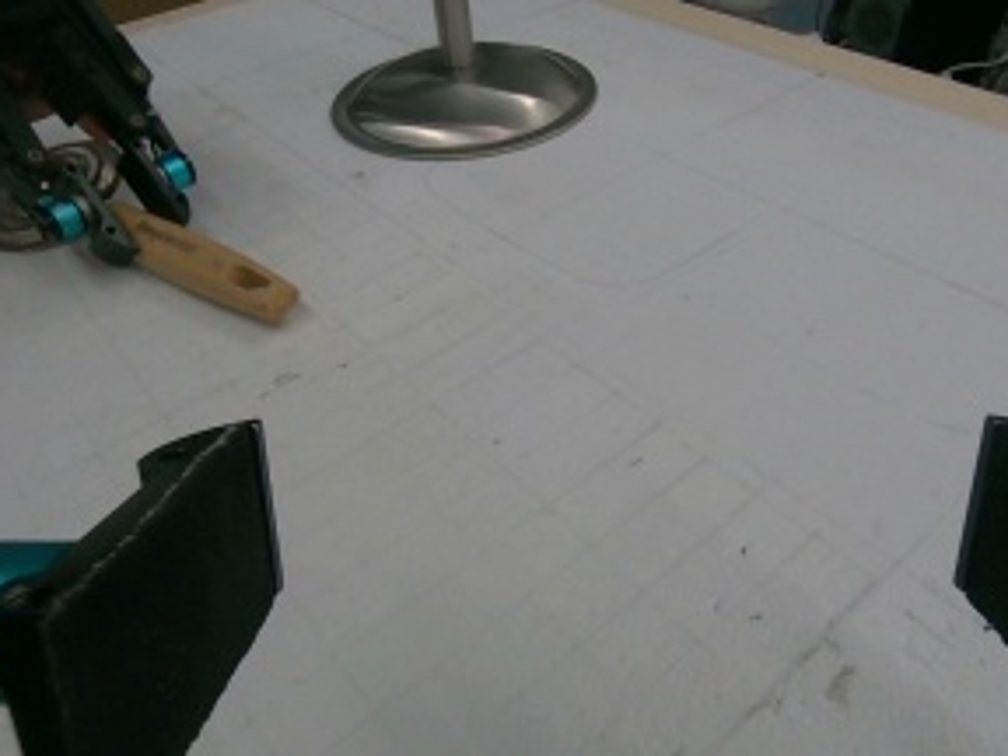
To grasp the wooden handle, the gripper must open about 1 inch.
